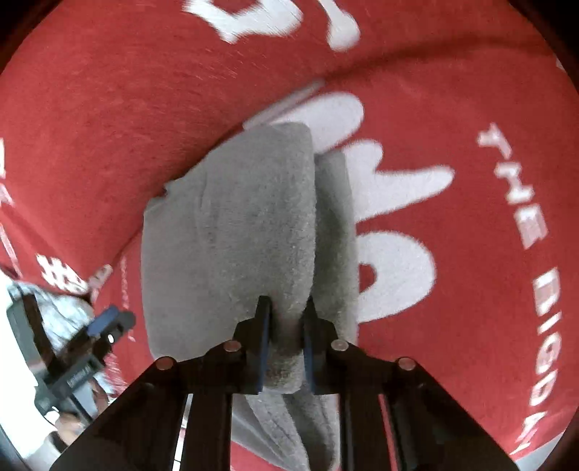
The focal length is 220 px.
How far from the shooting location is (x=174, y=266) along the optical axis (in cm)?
19.7

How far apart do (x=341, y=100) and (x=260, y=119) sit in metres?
0.097

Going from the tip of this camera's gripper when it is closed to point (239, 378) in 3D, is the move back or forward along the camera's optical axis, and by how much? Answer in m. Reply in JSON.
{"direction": "back", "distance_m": 0.064}

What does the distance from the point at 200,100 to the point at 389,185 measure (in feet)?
0.637

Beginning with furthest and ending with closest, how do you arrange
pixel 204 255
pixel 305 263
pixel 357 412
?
pixel 204 255, pixel 305 263, pixel 357 412

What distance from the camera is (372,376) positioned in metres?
0.063

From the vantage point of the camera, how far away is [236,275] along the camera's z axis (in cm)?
14.8

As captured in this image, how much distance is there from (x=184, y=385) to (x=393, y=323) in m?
0.134

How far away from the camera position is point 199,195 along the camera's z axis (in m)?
0.195

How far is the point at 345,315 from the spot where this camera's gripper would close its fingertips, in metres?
0.043

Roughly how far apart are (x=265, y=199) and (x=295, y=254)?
45mm

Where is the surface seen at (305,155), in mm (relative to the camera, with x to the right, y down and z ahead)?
(13, -58, 133)

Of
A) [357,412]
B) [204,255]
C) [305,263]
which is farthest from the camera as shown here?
[204,255]

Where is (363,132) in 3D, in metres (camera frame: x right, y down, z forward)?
(0.066, -0.096, 0.162)

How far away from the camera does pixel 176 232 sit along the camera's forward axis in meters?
0.206

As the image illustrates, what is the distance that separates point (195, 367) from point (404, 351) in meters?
0.135

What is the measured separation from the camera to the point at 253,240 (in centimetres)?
14.4

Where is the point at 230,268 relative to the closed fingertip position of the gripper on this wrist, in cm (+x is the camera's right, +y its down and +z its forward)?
(-4.0, -2.1, 2.4)

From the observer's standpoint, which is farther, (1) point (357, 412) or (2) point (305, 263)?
(2) point (305, 263)

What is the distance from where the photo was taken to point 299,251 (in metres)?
0.122

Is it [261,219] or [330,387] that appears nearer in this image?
[330,387]

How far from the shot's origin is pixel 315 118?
0.189 meters

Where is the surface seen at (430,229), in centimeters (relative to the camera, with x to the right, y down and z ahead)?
(10.0, -1.2, 13.0)

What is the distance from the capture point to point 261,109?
22.2 cm

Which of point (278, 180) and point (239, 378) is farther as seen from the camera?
point (278, 180)

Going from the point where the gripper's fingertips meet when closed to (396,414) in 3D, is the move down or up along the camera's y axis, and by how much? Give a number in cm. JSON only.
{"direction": "down", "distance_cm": 2.0}
